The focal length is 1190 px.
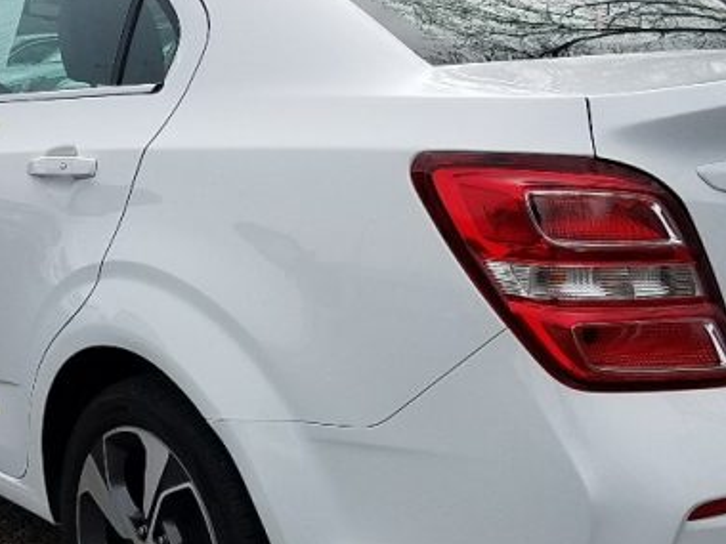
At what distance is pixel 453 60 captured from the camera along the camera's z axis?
208 cm

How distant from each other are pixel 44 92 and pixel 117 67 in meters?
0.22

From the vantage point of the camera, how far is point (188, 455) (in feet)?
6.89

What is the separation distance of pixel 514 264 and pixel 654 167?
242 mm

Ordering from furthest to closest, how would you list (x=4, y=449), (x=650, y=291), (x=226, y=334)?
(x=4, y=449)
(x=226, y=334)
(x=650, y=291)

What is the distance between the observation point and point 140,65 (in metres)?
2.41

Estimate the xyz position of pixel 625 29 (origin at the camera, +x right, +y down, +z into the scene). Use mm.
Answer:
(531, -489, 2430)

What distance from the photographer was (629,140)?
170 cm

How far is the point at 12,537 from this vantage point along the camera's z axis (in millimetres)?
3275

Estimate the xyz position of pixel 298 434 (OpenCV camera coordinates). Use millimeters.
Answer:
(-103, 261, 1909)

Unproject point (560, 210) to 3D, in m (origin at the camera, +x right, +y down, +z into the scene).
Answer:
(0.28, -0.09, 1.70)

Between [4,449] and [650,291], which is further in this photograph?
[4,449]

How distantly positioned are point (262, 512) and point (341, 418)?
24cm

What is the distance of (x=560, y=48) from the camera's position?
224 cm

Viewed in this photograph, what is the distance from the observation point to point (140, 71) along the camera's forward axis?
2.41 meters

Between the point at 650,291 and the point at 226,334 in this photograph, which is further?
the point at 226,334

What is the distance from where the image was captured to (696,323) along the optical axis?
1708 millimetres

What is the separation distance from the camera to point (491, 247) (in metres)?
1.70

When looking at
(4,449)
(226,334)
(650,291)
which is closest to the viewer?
(650,291)

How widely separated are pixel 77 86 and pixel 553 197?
4.07ft

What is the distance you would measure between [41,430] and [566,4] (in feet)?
4.65

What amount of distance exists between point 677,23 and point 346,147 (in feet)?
3.35
